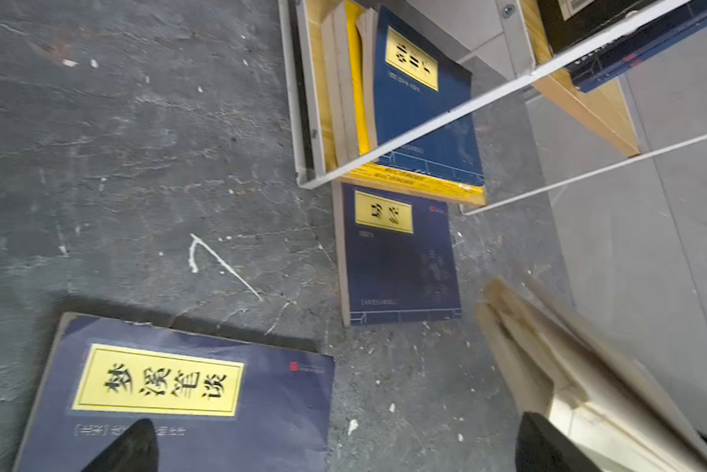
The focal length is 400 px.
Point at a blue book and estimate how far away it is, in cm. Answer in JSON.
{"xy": [234, 400], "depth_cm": 26.0}
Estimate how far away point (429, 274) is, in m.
0.448
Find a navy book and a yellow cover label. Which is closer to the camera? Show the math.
Navy book: pixel (415, 84), depth ~ 37.7 cm
Yellow cover label: pixel (133, 380), depth ~ 22.3 cm
Compare the depths: 22.3 < 37.7
Closer to the camera: yellow cover label
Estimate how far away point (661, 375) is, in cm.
72.0
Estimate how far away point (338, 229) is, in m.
0.377
